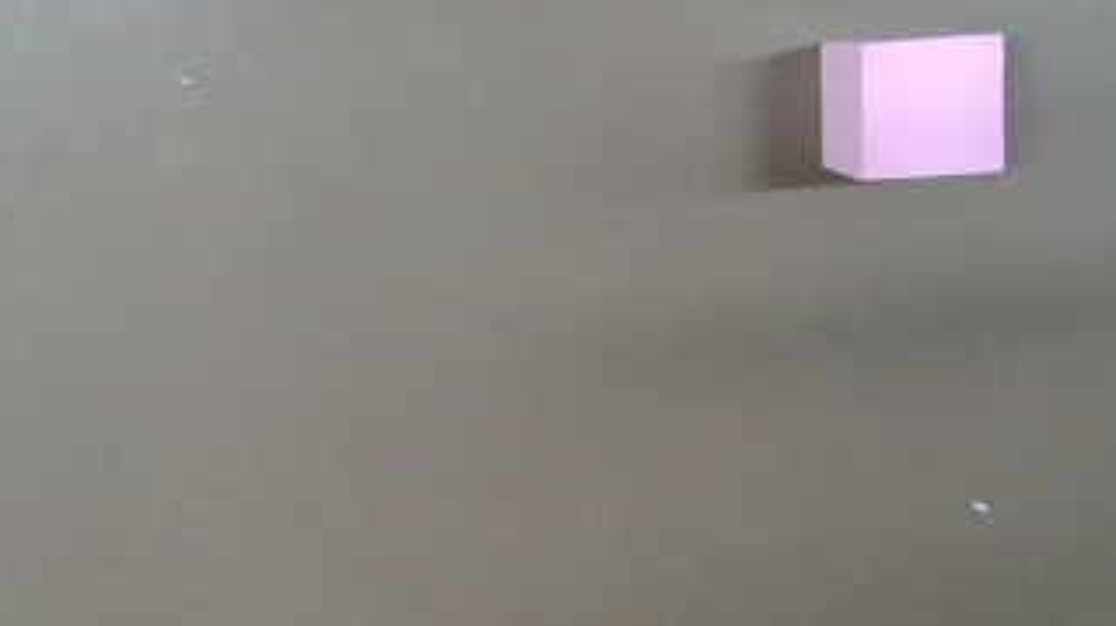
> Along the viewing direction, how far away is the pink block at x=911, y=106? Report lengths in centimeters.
57.7 centimetres.
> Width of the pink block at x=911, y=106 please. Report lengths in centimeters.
7.6 centimetres.
